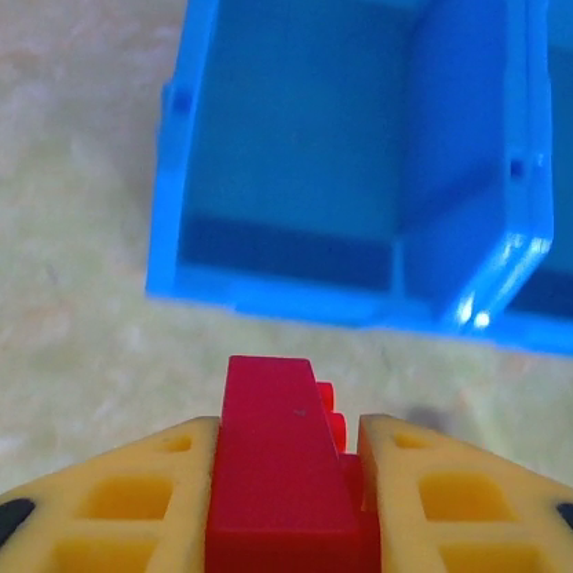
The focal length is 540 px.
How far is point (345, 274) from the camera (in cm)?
31.7
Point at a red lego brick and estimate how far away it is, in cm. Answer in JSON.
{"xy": [285, 514], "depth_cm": 6.1}
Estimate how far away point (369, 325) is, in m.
0.272
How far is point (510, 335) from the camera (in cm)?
27.2
